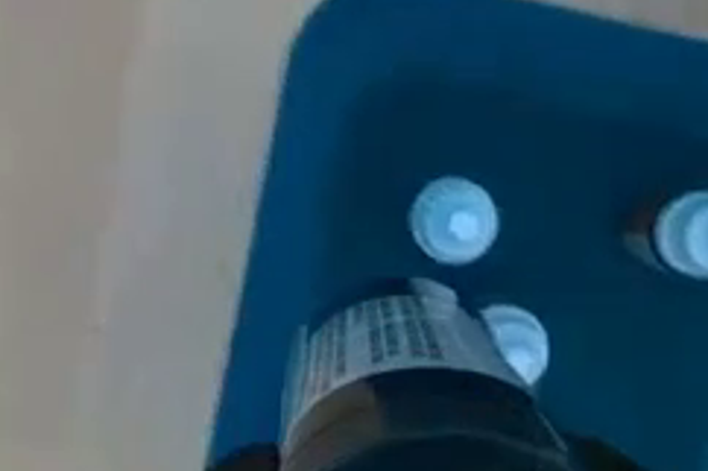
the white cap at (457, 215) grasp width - 20 millimetres
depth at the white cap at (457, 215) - 222 millimetres
